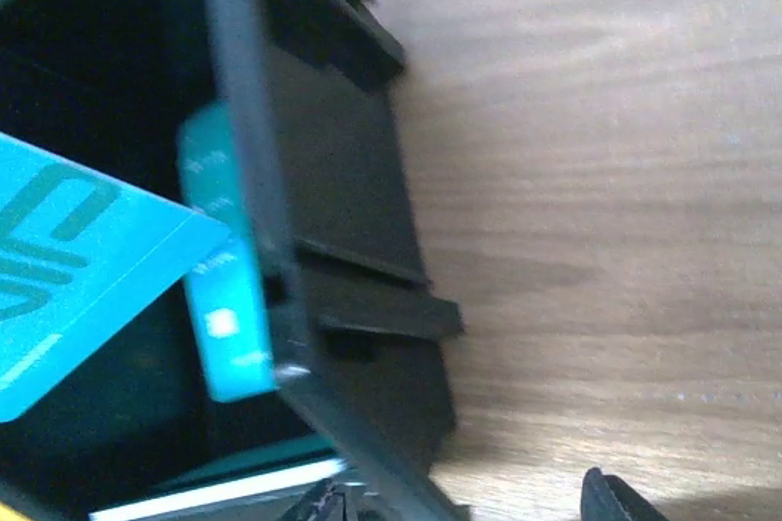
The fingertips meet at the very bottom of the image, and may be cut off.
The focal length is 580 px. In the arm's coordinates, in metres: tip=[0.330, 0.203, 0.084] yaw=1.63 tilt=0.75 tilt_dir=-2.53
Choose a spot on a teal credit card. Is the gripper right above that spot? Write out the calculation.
Teal credit card: pixel (87, 246)
Going straight down, the gripper lands at: (582, 468)
Offset right in the image ≈ -0.072 m
Offset up in the image ≈ 0.048 m
Image right, in the arm's axes = (cos(yaw), sin(yaw)) = (cos(1.63), sin(1.63)) = (-0.059, 0.998)
Image up, in the arm's axes = (-sin(yaw), cos(yaw)) = (-0.998, -0.059)
Move = offset right × image right + offset up × image up = -0.072 × (-0.059, 0.998) + 0.048 × (-0.998, -0.059) = (-0.044, -0.075) m
New position = tip + move = (0.330, 0.203) + (-0.044, -0.075) = (0.286, 0.128) m
Length of the move = √((-0.044)² + (-0.075)²) = 0.087 m
Lined up (within 0.02 m)? 0.087 ≥ 0.02, so no
